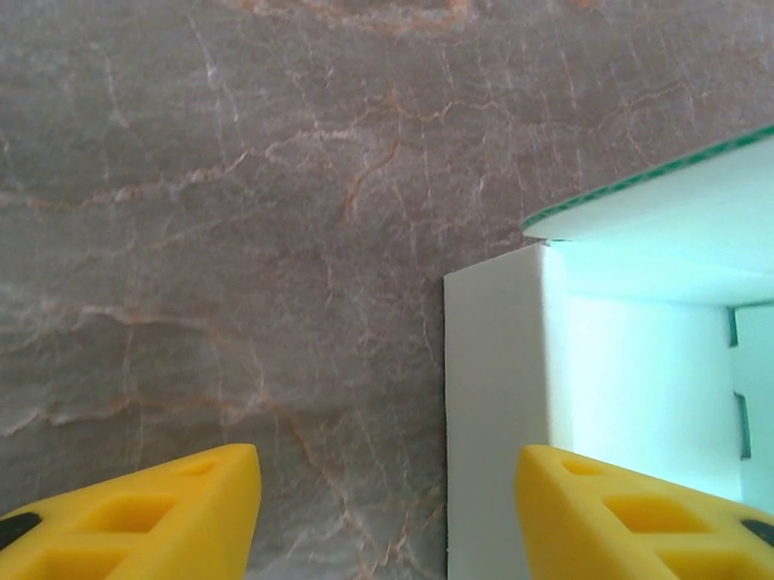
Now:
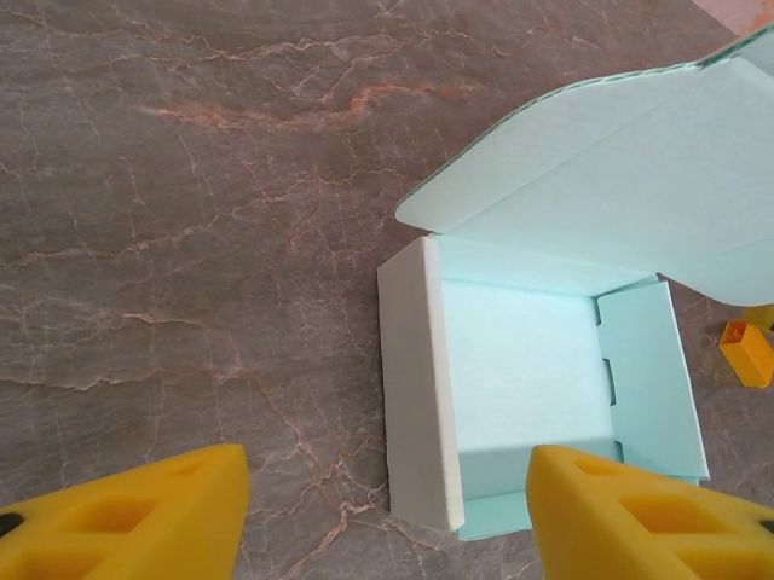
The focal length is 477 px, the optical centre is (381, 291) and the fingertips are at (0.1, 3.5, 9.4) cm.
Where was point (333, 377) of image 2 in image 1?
[400, 413]
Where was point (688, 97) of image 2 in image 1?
out of view
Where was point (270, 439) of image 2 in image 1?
[303, 508]
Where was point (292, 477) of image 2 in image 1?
[332, 566]
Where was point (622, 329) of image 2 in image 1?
[766, 355]
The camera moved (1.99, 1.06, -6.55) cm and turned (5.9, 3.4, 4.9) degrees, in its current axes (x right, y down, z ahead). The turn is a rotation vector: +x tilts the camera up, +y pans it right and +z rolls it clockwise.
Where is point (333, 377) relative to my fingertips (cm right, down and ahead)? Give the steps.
In image 1: (400, 413)
Lens distortion: small
Without the rotation = (400, 413) rotated by (-5.9, -3.4, -4.9) degrees = (385, 466)
Parallax in y = 466 - 377 = 89 px
Pixels from centre = 466 - 291 = 175 px
Depth = (focal length * move down - pixels from centre * move ahead) / parallax = (477 * 1.06 - 175 * (-6.55)) / 89 = (505.62 - (-1146.25)) / 89 = 1651.87 / 89 = 18.6 cm
Right of the camera = (x - centre x) * depth / focal length = (333 - 381) * 18.6 / 477 = -1.9 cm
Down from the camera = (y - centre y) * depth / focal length = (377 - 291) * 18.6 / 477 = 3.4 cm
From the fingertips = (right, down, depth) - fingertips = (-1.9, 3.4, 18.6) - (0.1, 3.5, 9.4) = (-2.0, -0.1, 9.2) cm
Is that point where the fingertips would close? no
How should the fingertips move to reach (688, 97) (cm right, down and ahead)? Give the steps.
In image 1: out of view, so can't triangulate
Depth by eye ≈ 10.2 cm
Right of the camera = (x - centre x) * depth / focal length = (688 - 381) * 10.2 / 477 = 6.6 cm
Down from the camera = (y - centre y) * depth / focal length = (97 - 291) * 10.2 / 477 = -4.1 cm
From the fingertips = (right, down, depth) - fingertips = (6.6, -4.1, 10.2) - (0.1, 3.5, 9.4) = (6.5, -7.6, 0.8) cm
Is that point where the fingertips would close? no
